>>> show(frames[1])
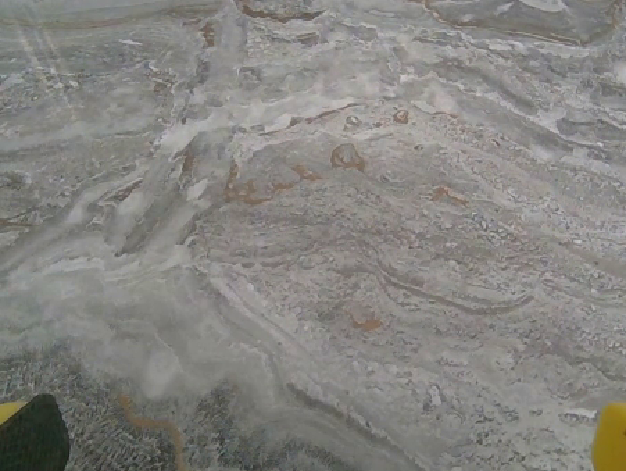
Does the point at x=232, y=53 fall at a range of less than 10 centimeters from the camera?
No

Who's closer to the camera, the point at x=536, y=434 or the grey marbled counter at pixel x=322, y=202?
point at x=536, y=434

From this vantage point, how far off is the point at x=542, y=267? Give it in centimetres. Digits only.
18.7

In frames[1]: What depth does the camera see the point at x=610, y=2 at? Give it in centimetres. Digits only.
28.6

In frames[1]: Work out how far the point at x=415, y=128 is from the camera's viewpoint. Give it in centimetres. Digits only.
23.2

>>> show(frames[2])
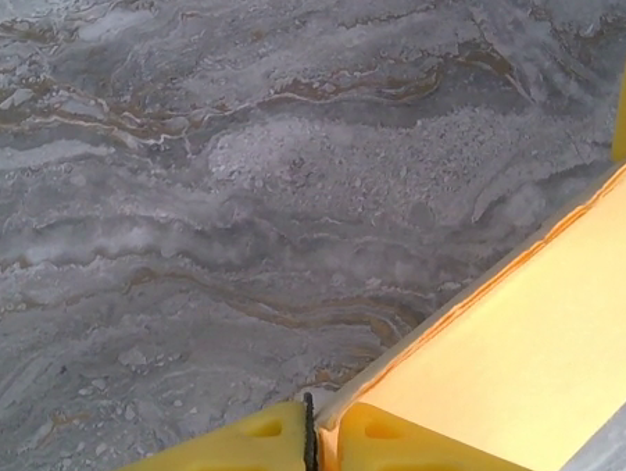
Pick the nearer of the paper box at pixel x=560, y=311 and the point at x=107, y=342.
paper box at pixel x=560, y=311

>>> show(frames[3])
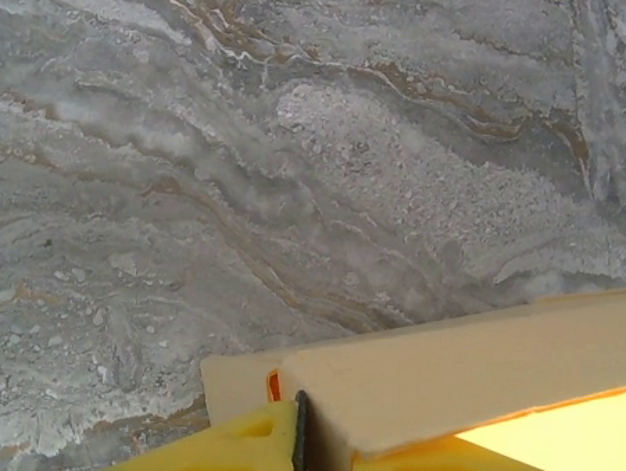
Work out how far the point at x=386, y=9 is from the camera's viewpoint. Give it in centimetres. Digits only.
26.7

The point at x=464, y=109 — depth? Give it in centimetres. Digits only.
26.6

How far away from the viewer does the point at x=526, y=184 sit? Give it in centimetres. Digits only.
26.6

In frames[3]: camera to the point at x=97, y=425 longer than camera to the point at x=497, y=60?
No

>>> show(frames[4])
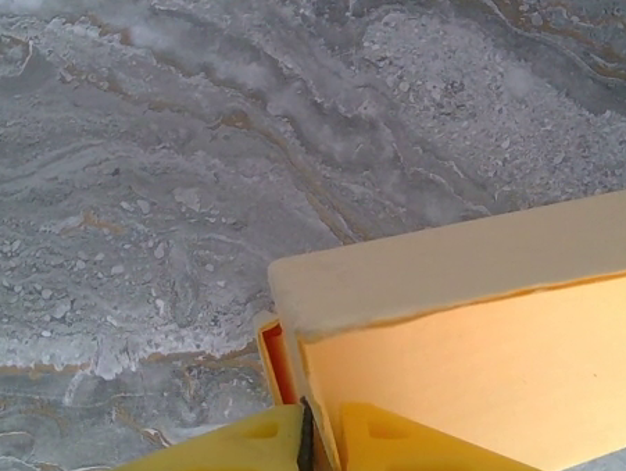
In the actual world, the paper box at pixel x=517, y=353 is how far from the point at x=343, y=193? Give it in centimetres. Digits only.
11.9

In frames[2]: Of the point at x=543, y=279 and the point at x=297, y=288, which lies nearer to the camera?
point at x=543, y=279

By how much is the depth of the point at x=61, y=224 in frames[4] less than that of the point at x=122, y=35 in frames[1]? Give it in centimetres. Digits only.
9.5

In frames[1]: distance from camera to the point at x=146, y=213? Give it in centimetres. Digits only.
20.9

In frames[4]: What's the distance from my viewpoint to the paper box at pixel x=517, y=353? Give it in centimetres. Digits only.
9.2

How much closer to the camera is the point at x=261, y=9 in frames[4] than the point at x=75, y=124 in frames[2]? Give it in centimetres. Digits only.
5.2

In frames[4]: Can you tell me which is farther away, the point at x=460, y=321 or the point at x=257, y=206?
point at x=257, y=206

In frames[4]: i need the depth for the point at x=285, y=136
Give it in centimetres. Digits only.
20.3

